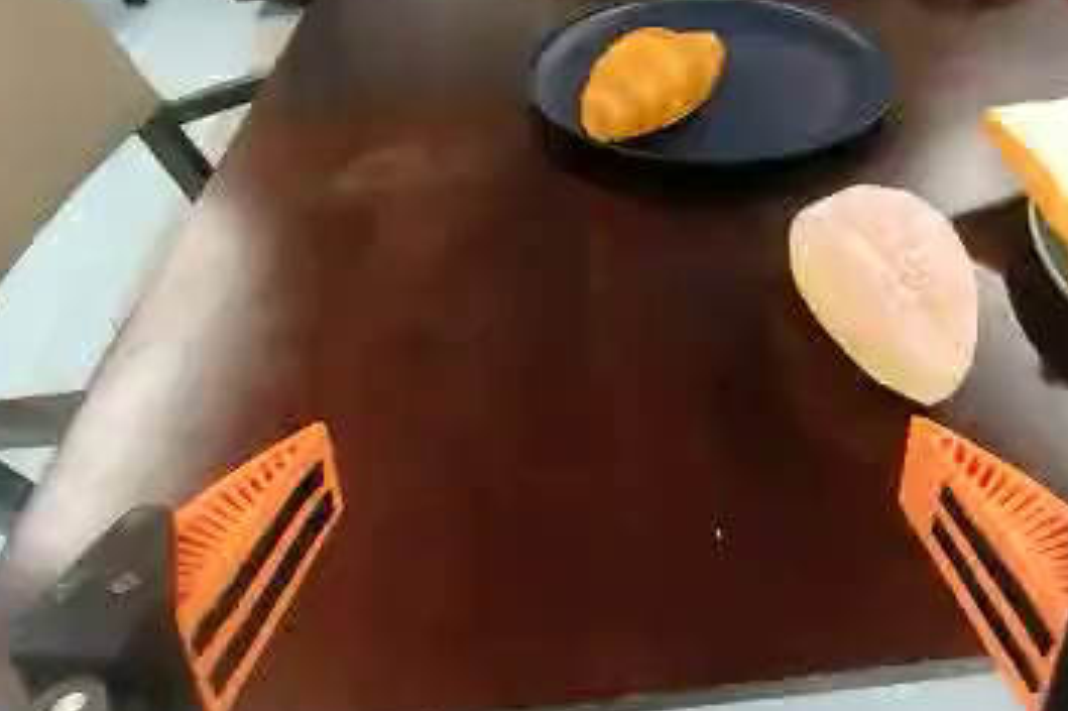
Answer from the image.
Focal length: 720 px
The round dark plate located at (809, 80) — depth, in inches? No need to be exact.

20

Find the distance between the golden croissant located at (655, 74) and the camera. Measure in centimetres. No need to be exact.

44

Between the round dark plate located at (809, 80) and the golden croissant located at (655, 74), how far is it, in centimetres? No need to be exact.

14

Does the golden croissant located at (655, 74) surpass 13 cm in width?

Nope

